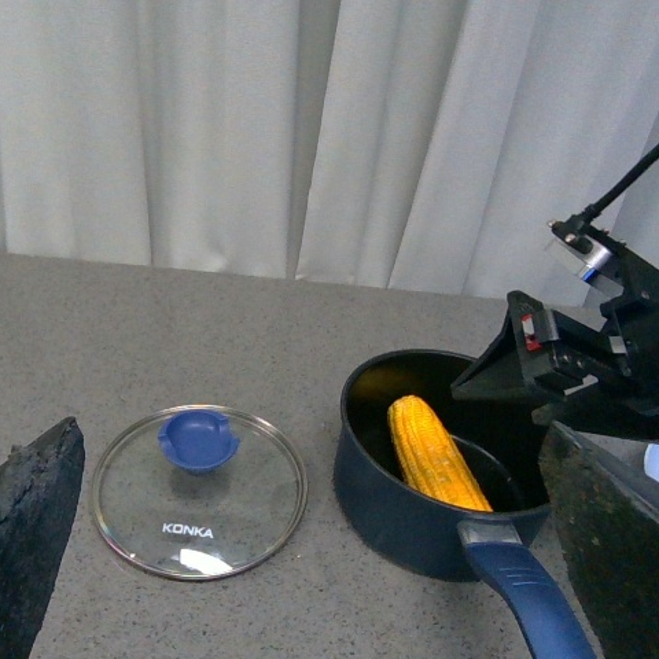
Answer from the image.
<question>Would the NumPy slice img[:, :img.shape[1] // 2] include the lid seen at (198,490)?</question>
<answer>yes</answer>
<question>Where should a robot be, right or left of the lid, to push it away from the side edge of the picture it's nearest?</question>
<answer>left</answer>
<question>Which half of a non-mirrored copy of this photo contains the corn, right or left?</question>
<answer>right</answer>
